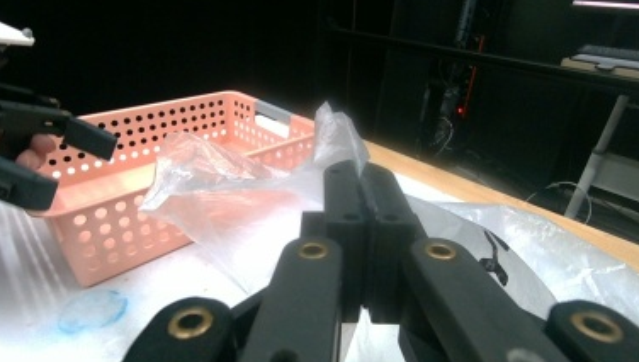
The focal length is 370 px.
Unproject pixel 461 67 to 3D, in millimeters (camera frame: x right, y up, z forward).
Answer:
(757, 608, 1954)

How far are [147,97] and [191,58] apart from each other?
196 millimetres

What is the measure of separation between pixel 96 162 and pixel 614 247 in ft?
2.044

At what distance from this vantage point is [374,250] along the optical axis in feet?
0.265

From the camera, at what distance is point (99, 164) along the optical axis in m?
0.462

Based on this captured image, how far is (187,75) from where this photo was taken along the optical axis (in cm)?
121.1

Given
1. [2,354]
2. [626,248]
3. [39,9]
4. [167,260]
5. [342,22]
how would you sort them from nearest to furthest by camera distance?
[2,354] < [167,260] < [626,248] < [39,9] < [342,22]

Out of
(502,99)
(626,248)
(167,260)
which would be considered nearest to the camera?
(167,260)

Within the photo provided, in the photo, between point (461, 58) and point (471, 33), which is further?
point (471, 33)

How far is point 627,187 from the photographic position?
4.558ft

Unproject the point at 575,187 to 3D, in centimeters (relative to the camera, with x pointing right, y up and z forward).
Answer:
(108.0, -2.9, 153.3)

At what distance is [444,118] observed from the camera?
196.0cm

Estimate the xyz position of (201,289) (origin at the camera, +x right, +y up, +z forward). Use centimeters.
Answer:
(-10.1, -9.3, 31.8)

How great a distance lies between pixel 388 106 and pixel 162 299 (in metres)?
1.386

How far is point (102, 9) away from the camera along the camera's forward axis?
93.5cm

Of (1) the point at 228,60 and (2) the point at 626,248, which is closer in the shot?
(2) the point at 626,248

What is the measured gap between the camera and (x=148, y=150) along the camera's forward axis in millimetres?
501

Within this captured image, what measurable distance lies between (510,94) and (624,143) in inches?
21.41

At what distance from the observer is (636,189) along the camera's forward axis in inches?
54.04

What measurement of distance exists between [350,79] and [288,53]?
0.287 m

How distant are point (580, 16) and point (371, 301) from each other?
194.0 cm

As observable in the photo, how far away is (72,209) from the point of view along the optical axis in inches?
10.84

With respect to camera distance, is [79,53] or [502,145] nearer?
[79,53]
